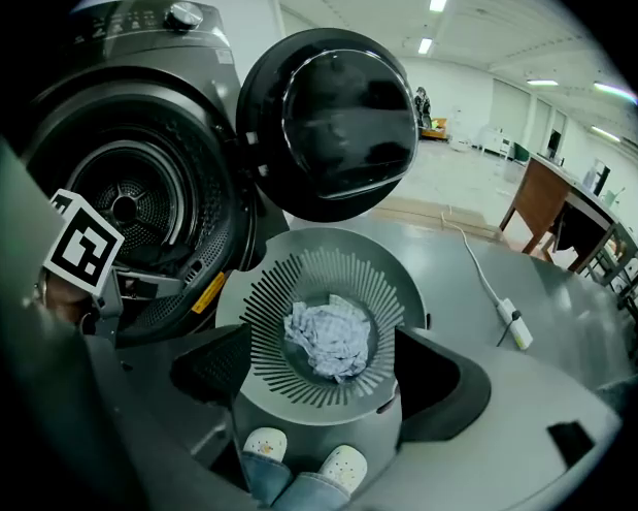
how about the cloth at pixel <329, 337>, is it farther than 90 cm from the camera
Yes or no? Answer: No
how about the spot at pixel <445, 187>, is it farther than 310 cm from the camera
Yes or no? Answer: No
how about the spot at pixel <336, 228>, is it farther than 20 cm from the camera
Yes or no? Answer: Yes
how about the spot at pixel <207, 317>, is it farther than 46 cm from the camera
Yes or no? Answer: No
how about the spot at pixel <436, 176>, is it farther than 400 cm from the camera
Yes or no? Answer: No
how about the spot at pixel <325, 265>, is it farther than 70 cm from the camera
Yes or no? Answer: No
